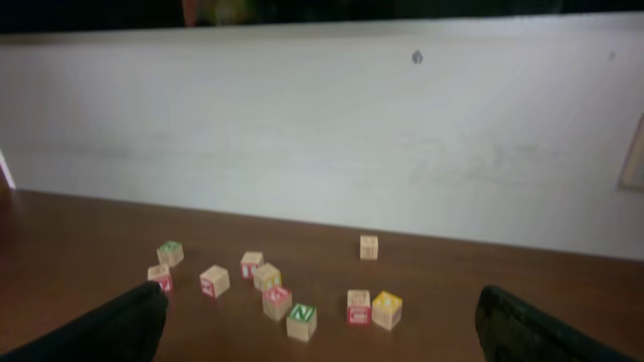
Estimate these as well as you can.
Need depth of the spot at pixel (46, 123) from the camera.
79.2 cm

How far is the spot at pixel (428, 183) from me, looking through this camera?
61.5 cm

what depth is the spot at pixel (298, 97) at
61.8 cm

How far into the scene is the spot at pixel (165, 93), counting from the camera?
68.5 cm

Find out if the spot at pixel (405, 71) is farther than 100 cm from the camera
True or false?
false

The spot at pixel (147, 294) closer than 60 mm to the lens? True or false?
false

